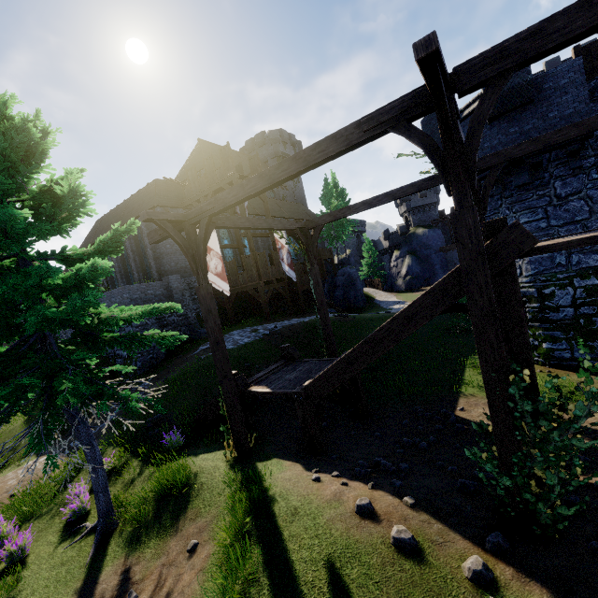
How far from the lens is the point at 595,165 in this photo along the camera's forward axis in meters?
10.1

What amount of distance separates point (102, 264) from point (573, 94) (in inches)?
572

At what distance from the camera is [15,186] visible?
5.60 m

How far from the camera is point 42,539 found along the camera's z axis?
7504 mm

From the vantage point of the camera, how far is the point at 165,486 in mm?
7230

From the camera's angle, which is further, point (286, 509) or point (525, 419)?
point (286, 509)

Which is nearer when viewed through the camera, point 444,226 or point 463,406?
point 463,406

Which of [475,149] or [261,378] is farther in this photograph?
[261,378]

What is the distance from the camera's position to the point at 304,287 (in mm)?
26641

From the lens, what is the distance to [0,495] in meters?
10.8

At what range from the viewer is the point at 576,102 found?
972cm

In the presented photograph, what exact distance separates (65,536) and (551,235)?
17.5 m

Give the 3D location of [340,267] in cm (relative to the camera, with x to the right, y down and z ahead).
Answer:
(596, -449, 4288)

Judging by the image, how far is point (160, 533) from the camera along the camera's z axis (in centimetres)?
638

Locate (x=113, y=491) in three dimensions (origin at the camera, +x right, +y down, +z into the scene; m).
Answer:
(-5.28, 5.46, 8.51)

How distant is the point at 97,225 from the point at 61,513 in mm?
30972

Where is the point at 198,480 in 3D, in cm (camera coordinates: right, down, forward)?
(-241, 437, 718)

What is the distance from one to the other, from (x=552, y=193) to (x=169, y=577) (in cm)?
1539

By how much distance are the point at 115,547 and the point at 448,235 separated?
61599 mm

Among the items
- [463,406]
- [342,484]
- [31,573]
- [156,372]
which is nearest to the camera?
[342,484]

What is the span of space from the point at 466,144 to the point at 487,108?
0.46 meters

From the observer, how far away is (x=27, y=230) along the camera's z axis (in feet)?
18.1

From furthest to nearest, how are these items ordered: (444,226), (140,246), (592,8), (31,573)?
1. (444,226)
2. (140,246)
3. (31,573)
4. (592,8)
